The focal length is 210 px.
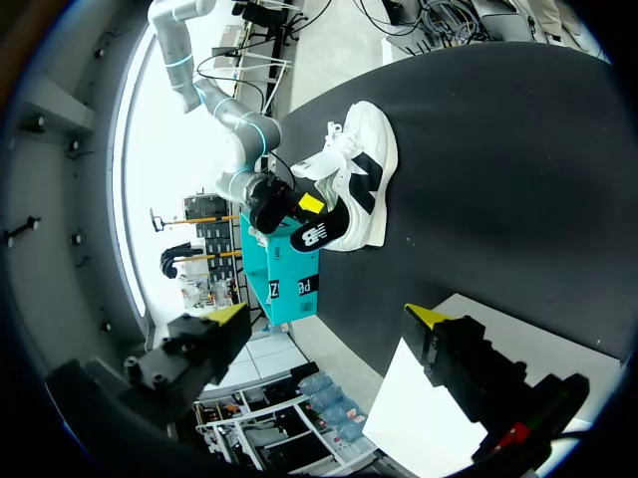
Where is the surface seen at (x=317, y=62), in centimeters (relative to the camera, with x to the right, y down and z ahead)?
(-7.0, -190.8, 175.1)

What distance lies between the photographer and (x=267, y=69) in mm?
2682

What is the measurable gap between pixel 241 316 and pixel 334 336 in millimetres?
2265

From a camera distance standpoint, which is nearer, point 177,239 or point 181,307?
point 177,239

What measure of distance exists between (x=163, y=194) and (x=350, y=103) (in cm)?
324.2

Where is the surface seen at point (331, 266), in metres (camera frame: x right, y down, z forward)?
(0.021, 0.089, 0.571)

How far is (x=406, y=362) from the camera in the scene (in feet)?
0.634

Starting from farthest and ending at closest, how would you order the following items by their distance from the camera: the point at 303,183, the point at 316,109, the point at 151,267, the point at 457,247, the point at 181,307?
the point at 181,307 → the point at 151,267 → the point at 303,183 → the point at 316,109 → the point at 457,247

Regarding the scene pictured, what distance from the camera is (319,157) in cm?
32.5

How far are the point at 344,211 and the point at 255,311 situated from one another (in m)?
3.819

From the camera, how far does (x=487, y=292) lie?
0.225 m

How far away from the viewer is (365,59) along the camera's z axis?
1222mm

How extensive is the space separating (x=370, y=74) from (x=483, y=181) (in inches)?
12.96

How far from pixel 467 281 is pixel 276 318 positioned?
52.4 cm

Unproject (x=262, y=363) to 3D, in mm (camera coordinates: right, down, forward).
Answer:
(-922, 1962, 2629)

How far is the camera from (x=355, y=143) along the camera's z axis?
0.331m

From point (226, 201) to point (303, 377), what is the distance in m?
2.682

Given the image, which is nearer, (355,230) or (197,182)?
(355,230)

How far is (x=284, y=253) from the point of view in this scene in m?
0.552

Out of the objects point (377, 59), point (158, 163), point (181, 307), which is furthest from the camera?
point (181, 307)

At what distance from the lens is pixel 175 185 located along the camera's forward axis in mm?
2544

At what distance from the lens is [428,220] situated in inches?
12.20

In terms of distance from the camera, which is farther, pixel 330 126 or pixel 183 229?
pixel 183 229
